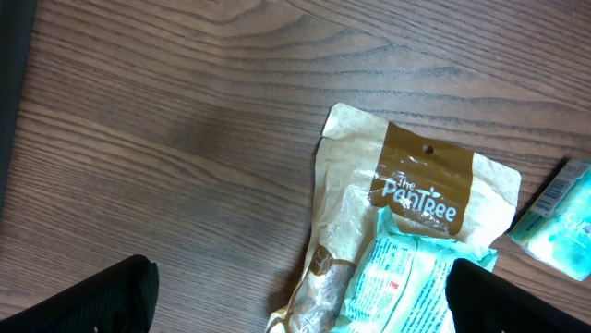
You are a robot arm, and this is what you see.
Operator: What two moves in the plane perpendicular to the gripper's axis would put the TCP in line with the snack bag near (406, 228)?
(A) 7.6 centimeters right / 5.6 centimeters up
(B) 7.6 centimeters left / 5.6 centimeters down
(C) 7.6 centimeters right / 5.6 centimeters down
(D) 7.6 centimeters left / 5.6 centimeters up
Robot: C
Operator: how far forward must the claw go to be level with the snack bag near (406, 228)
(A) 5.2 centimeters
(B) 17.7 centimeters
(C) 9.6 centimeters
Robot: C
